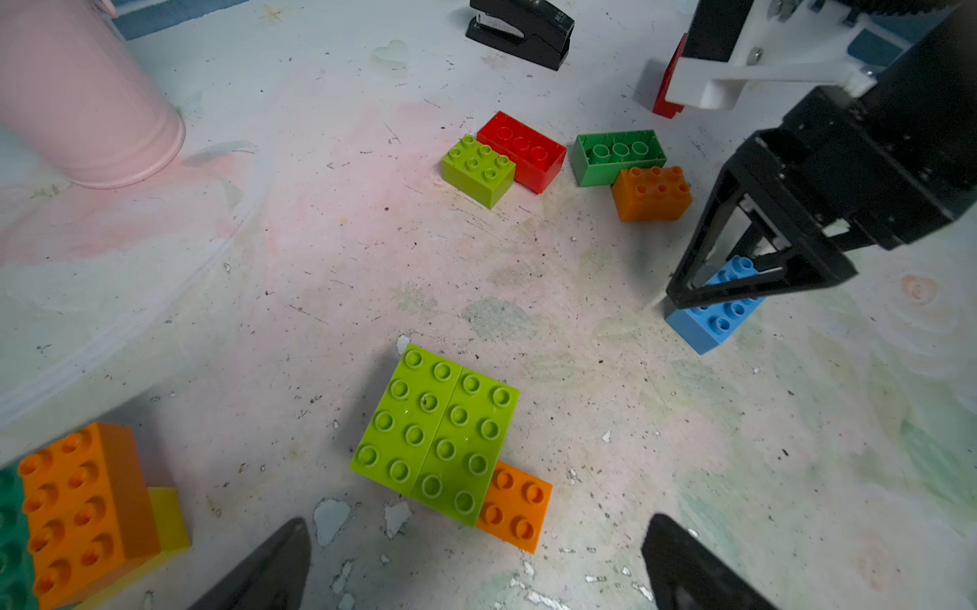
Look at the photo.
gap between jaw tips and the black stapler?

0.377 metres

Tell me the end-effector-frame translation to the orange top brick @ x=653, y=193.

right by 0.127 metres; up by 0.056 metres; forward by 0.199 metres

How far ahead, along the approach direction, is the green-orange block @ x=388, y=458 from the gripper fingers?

0.054 metres

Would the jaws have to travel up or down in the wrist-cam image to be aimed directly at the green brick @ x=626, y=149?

up

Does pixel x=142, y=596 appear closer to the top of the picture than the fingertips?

no

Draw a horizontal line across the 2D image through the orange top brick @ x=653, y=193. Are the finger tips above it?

no

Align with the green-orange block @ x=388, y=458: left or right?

left

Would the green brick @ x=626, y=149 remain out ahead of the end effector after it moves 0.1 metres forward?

yes

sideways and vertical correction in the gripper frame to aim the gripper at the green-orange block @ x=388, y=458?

left by 0.042 metres; down by 0.036 metres

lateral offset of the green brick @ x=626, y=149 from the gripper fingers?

right by 0.114 metres

